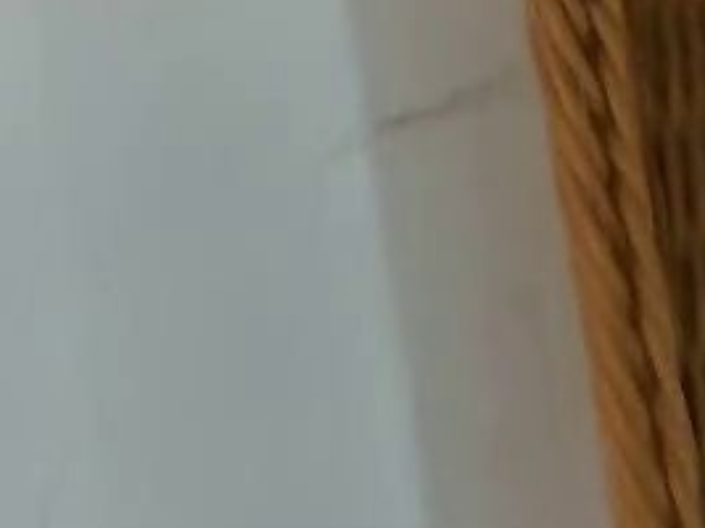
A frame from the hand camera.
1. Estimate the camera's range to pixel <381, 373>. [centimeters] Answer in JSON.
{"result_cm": 33.7}
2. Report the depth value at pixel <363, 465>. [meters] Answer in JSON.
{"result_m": 0.331}
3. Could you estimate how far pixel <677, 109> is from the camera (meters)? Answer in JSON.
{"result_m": 0.357}
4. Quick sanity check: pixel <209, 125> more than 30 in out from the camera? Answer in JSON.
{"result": false}
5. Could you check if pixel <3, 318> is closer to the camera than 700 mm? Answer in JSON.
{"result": true}
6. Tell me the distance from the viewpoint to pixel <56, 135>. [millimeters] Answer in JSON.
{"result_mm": 343}
